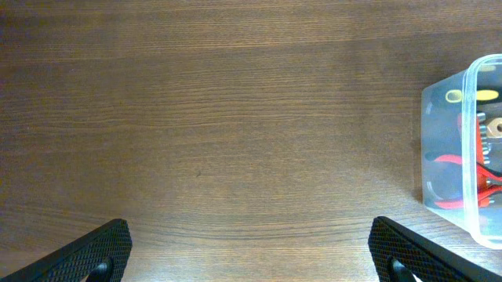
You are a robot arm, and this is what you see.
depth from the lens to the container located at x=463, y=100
244 mm
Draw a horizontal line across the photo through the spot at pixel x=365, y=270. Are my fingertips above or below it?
above
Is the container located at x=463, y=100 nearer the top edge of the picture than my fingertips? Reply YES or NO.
YES
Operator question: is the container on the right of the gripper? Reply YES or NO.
YES
